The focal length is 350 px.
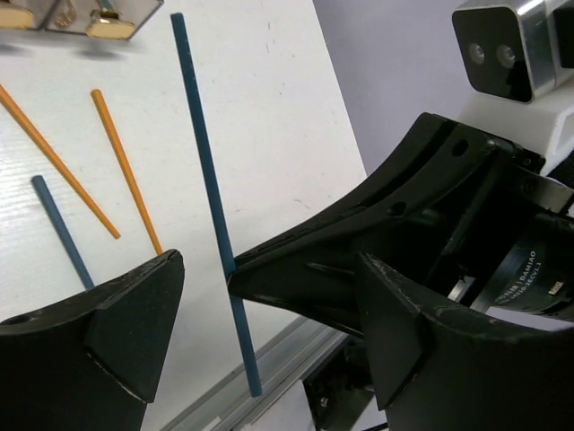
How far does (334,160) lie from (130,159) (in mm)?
359

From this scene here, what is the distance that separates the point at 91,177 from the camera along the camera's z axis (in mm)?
296

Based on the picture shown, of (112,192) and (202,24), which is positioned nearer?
(112,192)

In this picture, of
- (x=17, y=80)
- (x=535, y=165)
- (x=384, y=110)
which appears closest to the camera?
(x=535, y=165)

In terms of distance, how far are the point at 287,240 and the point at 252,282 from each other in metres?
0.024

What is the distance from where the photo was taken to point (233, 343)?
1.226 ft

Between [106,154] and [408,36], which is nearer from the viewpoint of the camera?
[106,154]

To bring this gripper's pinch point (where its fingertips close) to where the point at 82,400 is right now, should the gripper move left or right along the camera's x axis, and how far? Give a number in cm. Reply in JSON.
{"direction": "left", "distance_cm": 3.8}

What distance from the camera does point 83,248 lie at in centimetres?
28.2

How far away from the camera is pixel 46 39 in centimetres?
28.8

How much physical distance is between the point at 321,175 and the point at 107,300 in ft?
1.607

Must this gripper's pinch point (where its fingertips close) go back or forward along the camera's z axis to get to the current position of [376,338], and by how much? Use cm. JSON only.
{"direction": "back", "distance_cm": 3.4}

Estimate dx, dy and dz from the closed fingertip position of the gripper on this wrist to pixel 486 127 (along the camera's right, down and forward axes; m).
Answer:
(0.099, -0.058, 0.008)

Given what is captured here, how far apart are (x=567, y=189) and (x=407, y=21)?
62.5cm

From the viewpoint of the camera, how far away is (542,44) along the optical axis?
5.04 inches

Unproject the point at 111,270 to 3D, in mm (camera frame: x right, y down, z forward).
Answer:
(-142, 43, 294)

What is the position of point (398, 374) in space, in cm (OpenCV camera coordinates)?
(3.1, 4.1, 9.3)

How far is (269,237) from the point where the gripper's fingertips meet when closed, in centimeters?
29.5

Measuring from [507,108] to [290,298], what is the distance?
126 mm

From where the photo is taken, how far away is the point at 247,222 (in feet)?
1.379

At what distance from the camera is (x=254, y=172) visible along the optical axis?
0.446m

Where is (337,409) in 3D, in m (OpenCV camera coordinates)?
(0.078, 0.257, 0.472)

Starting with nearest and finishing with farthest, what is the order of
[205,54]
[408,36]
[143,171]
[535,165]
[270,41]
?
[535,165], [143,171], [205,54], [270,41], [408,36]

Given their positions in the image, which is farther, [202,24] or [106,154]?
[202,24]

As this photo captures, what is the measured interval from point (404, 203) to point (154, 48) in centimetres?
33.6

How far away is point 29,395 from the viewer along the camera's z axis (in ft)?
0.205

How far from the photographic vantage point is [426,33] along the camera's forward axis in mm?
609
